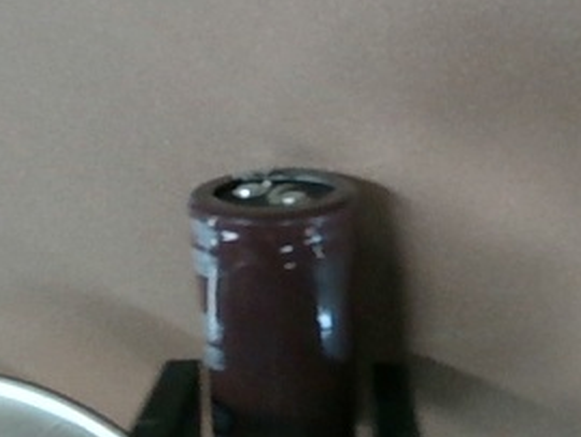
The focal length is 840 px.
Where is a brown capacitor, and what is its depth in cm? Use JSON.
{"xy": [272, 231], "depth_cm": 13.6}
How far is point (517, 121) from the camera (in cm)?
14.4
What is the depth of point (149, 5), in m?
0.164
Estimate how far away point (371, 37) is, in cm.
15.0
